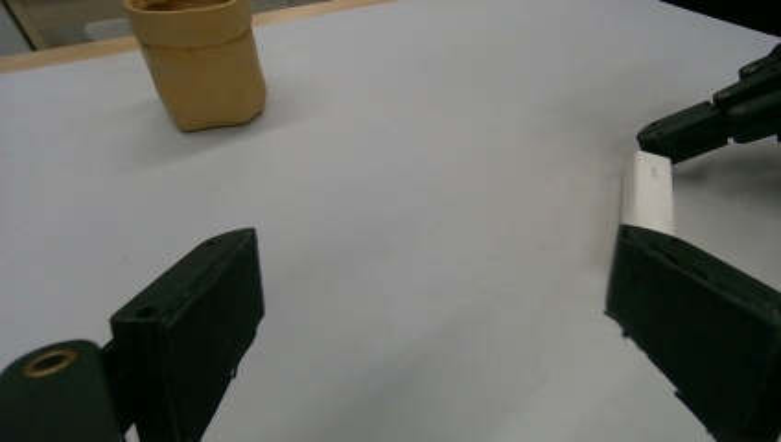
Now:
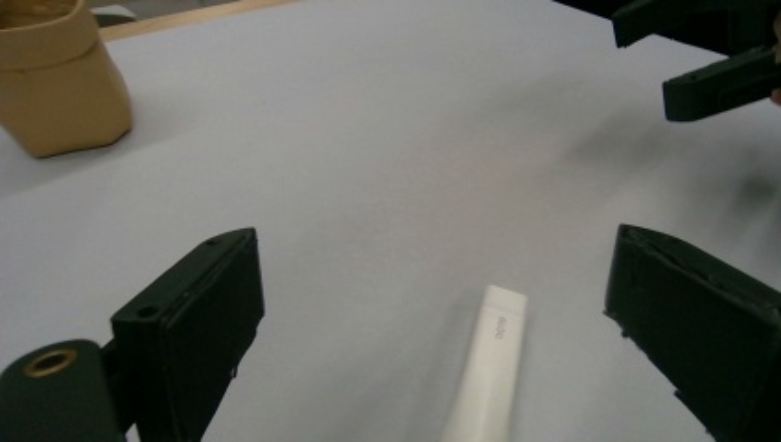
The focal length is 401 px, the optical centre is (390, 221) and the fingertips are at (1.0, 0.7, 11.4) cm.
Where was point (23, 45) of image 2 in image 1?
[195, 26]
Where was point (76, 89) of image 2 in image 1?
[228, 69]
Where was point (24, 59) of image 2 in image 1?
[194, 39]
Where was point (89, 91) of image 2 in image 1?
[238, 72]
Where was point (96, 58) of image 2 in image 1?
[247, 41]
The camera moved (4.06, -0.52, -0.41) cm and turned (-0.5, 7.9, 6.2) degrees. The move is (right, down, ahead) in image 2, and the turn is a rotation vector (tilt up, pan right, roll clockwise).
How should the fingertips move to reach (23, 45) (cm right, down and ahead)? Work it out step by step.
Same point in image 1: (195, 26)
Lens distortion: small
With the camera's turn undone = (195, 26) rotated by (0.5, -7.9, -6.2) degrees = (97, 32)
Parallax in x = 97 - 23 = 74 px
Pixels from centre = 97 - 390 = -293 px
Depth = (focal length * move right - pixels from centre * move ahead) / parallax = (401 * 4.06 - (-293) * (-0.41)) / 74 = (1628.06 - 120.13) / 74 = 1507.93 / 74 = 20.4 cm
Right of the camera = (x - centre x) * depth / focal length = (23 - 390) * 20.4 / 401 = -18.7 cm
Down from the camera = (y - centre y) * depth / focal length = (45 - 221) * 20.4 / 401 = -9.0 cm
From the fingertips = (right, down, depth) - fingertips = (-18.7, -9.0, 20.4) - (1.0, 0.7, 11.4) = (-19.7, -9.7, 9.0) cm
If I closed now, would that point be between the fingertips? no
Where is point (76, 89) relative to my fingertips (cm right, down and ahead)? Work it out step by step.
Same point in image 1: (228, 69)
Lens distortion: small
With the camera's turn undone = (228, 69) rotated by (0.5, -7.9, -6.2) degrees = (141, 77)
Parallax in x = 141 - 76 = 65 px
Pixels from centre = 141 - 390 = -249 px
Depth = (focal length * move right - pixels from centre * move ahead) / parallax = (401 * 4.06 - (-249) * (-0.41)) / 65 = (1628.06 - 102.09) / 65 = 1525.97 / 65 = 23.5 cm
Right of the camera ~ -18.6 cm
Down from the camera ~ -7.8 cm
From the fingertips = (right, down, depth) - fingertips = (-18.6, -7.8, 23.5) - (1.0, 0.7, 11.4) = (-19.6, -8.5, 12.1) cm
If I closed now, would that point be between the fingertips? no
